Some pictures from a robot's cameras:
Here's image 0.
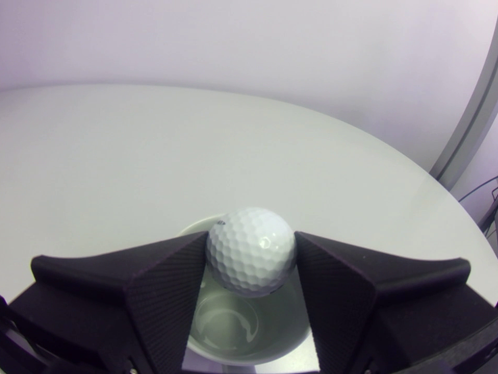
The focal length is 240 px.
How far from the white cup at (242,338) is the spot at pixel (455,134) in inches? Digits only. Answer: 21.2
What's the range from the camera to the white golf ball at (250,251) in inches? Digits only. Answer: 4.6
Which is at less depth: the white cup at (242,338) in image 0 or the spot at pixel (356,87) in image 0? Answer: white cup at (242,338) in image 0
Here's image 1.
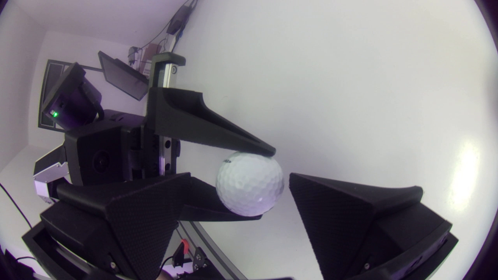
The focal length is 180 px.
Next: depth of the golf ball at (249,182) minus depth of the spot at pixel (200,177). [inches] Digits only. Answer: -12.8
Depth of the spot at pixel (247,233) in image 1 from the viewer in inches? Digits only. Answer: 11.1
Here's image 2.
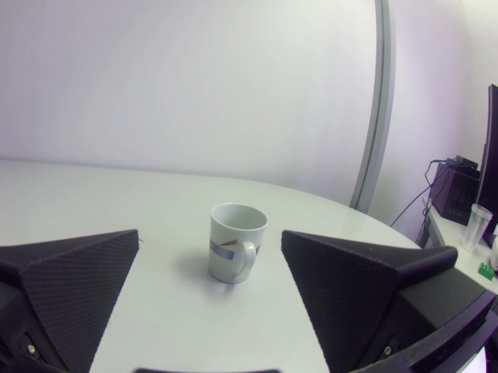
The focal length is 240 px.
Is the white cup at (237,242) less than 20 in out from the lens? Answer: Yes.
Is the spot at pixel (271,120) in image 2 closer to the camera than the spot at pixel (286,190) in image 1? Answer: No.
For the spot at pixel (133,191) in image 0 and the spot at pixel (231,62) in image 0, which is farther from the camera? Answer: spot at pixel (231,62) in image 0
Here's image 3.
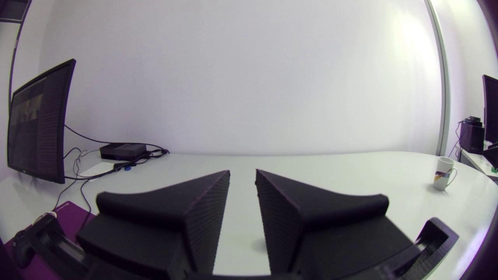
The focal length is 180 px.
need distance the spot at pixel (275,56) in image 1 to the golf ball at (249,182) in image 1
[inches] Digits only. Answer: 10.0
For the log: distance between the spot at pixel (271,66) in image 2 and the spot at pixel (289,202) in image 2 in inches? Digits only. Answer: 17.6
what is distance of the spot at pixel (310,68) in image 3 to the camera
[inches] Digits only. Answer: 28.5
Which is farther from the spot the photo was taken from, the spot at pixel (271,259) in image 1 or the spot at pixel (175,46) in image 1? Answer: spot at pixel (175,46) in image 1
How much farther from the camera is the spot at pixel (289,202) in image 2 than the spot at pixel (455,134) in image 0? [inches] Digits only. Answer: 12.5
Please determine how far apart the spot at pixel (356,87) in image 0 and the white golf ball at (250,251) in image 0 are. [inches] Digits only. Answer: 21.7
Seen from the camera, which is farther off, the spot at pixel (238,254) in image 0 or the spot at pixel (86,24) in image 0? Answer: spot at pixel (86,24) in image 0
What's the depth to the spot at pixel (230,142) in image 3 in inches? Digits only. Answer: 31.8
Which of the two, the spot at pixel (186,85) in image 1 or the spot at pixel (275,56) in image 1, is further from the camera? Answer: spot at pixel (186,85) in image 1
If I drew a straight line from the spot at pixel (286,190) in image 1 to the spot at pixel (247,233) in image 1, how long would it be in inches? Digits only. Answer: 4.5
